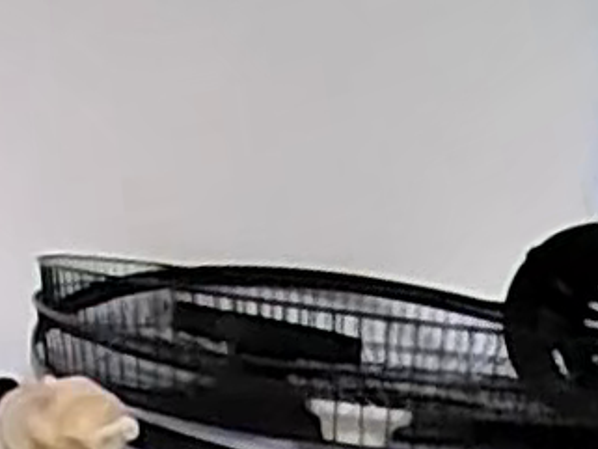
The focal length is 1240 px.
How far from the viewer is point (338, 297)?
3.679 feet

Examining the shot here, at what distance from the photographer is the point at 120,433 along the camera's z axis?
22.89 inches

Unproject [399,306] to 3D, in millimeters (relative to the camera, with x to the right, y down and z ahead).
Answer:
(89, 73, 1094)

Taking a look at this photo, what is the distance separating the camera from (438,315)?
1.081 m

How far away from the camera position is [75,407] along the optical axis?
0.596 metres

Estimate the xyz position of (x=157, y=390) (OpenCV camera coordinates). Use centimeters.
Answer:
(-8.4, 9.9, 73.8)

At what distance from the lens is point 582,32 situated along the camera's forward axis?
1388 mm

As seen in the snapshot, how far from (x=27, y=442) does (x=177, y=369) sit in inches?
5.75

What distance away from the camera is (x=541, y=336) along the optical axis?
865 millimetres

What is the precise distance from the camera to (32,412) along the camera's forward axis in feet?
1.954

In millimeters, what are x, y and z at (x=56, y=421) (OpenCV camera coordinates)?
(-113, 92, 582)

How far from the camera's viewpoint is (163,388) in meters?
0.735

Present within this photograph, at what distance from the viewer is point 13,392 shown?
616 mm
